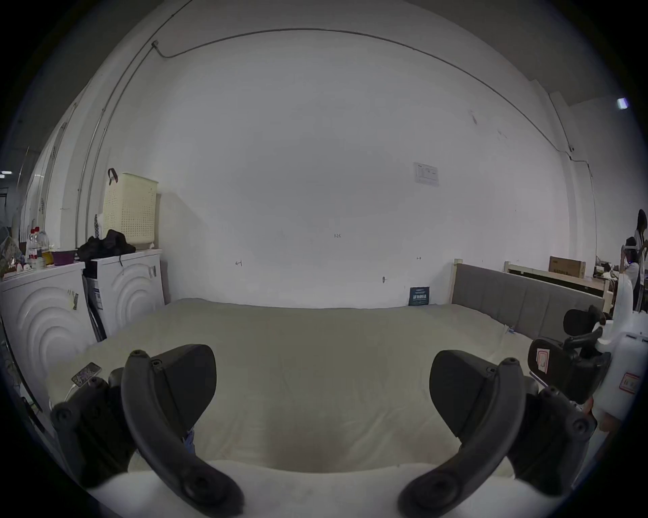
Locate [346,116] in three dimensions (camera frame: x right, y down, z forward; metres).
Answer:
(0.160, -1.035, 1.125)

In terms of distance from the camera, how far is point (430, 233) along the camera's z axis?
4.179 ft

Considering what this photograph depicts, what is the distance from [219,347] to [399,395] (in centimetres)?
66.6

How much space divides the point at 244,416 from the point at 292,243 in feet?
3.247

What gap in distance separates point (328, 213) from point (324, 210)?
0.116 feet

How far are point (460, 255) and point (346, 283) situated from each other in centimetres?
99.2

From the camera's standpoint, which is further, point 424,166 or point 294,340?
point 424,166

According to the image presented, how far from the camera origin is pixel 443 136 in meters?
1.199

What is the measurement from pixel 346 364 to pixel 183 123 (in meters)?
1.960

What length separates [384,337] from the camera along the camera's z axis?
80.7 cm

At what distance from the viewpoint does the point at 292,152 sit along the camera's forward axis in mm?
1132

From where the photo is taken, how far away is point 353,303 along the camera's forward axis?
127.3 cm

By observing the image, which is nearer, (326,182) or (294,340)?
(294,340)

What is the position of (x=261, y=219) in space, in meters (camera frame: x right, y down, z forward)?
(-0.403, -0.261, 1.167)

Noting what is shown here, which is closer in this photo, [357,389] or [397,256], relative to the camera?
[357,389]

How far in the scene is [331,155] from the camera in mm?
1156

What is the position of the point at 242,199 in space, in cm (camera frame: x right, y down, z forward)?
(-54.0, -39.5, 114.2)

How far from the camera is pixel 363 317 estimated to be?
1.071m

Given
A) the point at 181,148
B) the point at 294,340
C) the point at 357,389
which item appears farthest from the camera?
the point at 181,148

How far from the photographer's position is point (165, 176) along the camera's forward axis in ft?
3.470

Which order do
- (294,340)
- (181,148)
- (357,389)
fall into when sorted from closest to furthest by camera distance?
(357,389) → (294,340) → (181,148)

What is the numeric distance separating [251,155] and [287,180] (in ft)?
1.060

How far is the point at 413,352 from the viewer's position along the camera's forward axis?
0.665 metres
